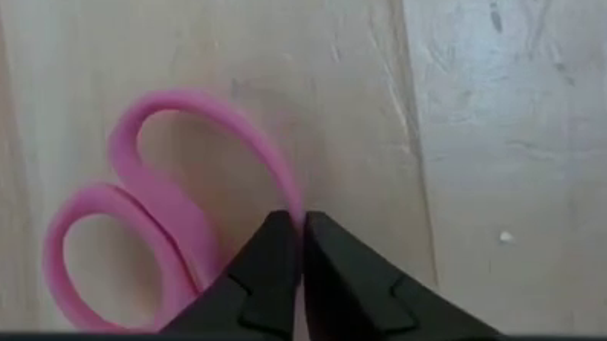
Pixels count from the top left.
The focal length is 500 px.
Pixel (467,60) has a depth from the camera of 10.6 cm.
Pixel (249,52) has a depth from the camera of 10.9 cm.
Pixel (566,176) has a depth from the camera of 10.7 cm.
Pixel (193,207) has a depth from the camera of 11.1 cm.
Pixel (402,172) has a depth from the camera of 10.9 cm.
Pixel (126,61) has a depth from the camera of 11.2 cm.
